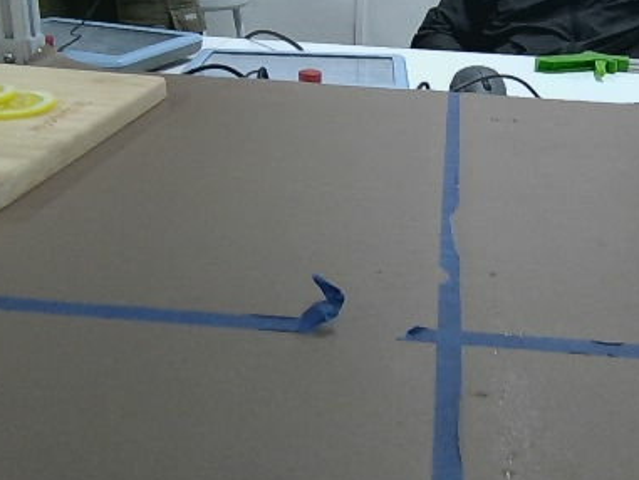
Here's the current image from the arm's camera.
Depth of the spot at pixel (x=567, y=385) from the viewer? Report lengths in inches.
11.5 in
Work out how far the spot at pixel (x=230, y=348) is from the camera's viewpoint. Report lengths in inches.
12.5 in
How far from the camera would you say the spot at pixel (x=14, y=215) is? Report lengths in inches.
16.8 in
